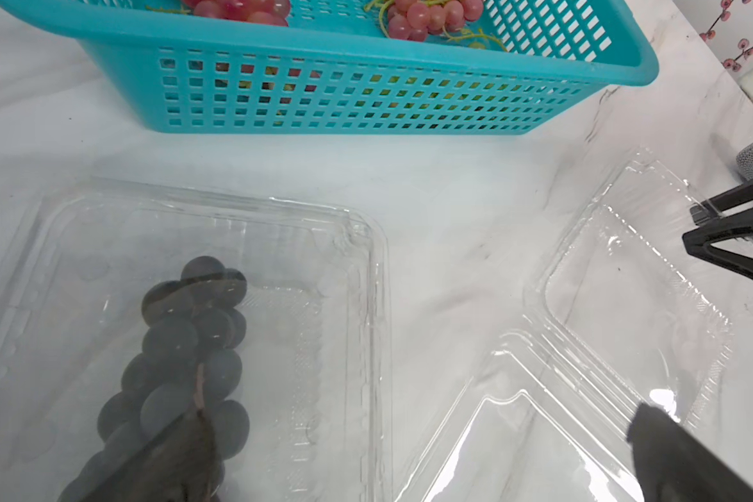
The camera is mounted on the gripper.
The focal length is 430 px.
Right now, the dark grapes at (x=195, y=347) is 11.0 centimeters from the gripper tips.
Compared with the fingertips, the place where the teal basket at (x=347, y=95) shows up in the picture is higher.
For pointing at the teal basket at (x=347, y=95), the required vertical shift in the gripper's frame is up.
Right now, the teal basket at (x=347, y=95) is 18.0 centimeters from the gripper tips.
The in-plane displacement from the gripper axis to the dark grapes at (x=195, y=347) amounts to 8.6 centimeters left and 3.5 centimeters down.
